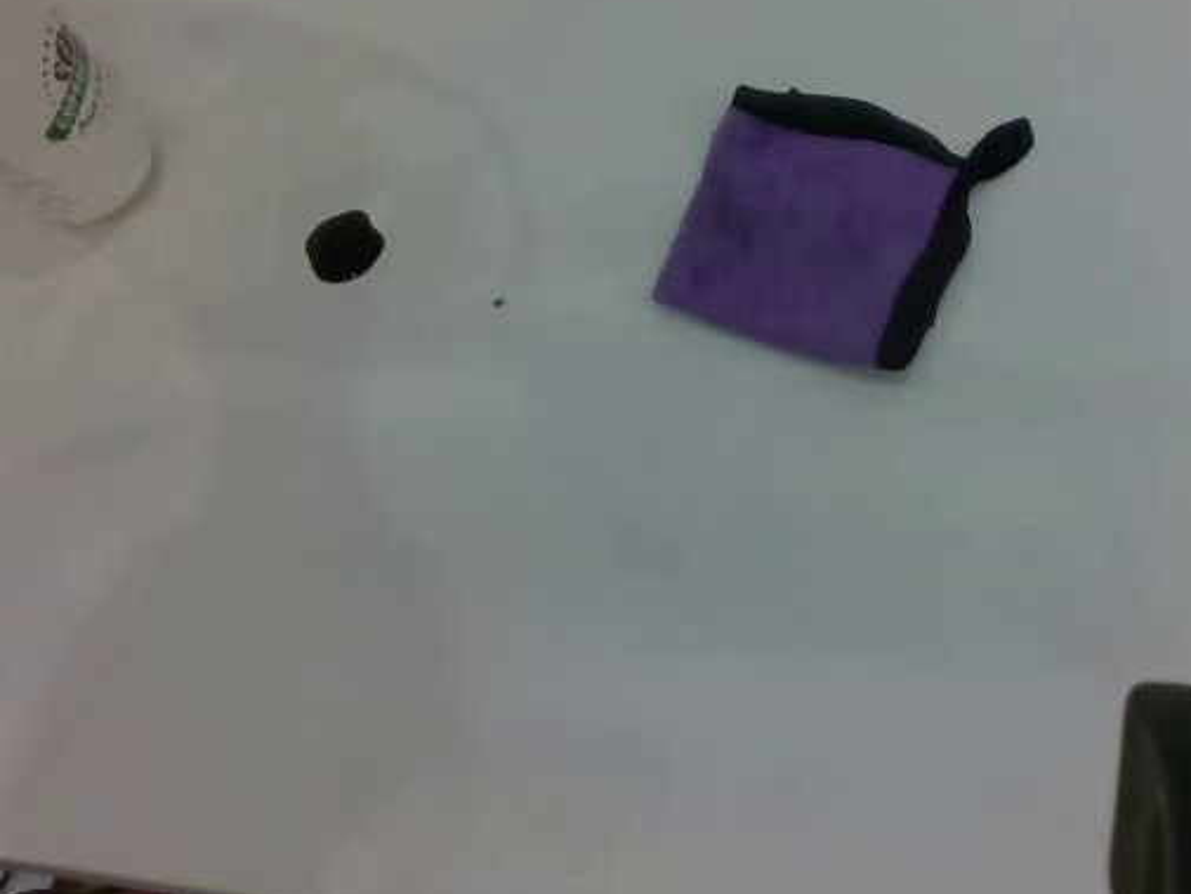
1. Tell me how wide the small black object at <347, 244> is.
3 cm
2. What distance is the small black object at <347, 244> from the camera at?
61 cm
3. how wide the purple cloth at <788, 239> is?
10 cm
